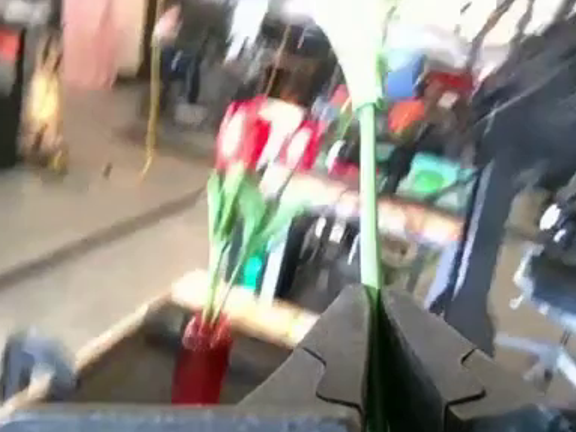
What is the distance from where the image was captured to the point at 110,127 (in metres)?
5.260

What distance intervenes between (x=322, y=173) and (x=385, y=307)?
5.548ft

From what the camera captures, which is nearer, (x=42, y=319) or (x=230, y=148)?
(x=230, y=148)

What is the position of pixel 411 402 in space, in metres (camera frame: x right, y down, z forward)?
(0.019, 0.029, 0.073)

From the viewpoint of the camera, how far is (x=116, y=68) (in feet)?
17.840

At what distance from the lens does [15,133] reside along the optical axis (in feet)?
11.422

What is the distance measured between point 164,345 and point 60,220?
103.58 inches

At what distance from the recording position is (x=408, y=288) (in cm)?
269.7

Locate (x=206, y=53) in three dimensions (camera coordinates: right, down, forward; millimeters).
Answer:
(-854, -1736, 5347)

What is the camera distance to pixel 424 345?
0.073 m

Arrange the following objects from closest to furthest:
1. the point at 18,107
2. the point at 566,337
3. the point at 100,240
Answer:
the point at 566,337 < the point at 100,240 < the point at 18,107

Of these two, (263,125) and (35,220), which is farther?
(35,220)

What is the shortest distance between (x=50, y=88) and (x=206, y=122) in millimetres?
1749

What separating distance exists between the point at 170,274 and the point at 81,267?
43.3cm

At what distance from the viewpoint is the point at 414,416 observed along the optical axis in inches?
2.82

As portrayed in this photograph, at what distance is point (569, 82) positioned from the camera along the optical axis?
229 mm

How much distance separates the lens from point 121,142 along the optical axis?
4.935m

